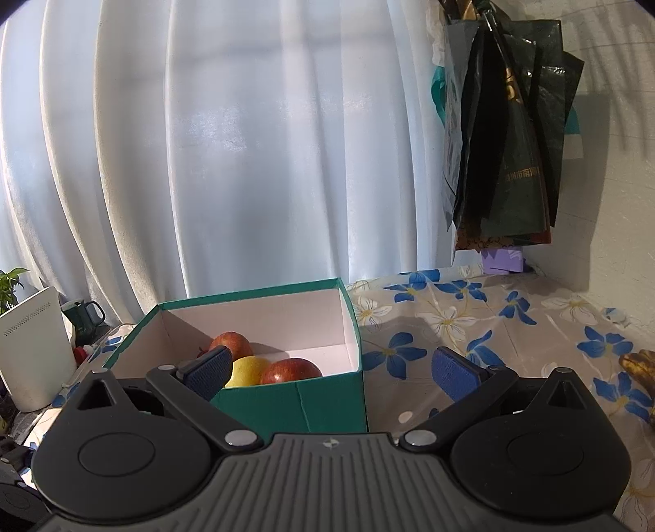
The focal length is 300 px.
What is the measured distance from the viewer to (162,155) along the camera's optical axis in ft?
1.571

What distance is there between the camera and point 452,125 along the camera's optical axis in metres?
0.395

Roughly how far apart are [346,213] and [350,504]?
1.942 feet

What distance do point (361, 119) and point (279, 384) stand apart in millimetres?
496

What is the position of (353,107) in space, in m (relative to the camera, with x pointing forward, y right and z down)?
(0.519, 0.044, -0.320)

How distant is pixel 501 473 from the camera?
1.59 inches

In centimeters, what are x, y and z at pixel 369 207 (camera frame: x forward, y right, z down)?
(59.6, 7.7, -13.5)

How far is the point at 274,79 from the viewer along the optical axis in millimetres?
478

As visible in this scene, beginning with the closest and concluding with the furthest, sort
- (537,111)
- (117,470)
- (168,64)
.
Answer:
(117,470), (537,111), (168,64)

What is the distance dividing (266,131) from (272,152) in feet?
0.134

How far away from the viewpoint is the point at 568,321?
393mm

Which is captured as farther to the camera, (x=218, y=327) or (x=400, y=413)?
(x=218, y=327)

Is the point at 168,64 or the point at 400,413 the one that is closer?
the point at 400,413

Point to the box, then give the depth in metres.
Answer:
[295,401], 0.236 metres

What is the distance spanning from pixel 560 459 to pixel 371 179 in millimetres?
580

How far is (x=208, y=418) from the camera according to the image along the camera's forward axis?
61 mm

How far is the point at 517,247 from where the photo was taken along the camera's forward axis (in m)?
0.415

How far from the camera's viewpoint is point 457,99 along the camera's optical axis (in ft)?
1.100
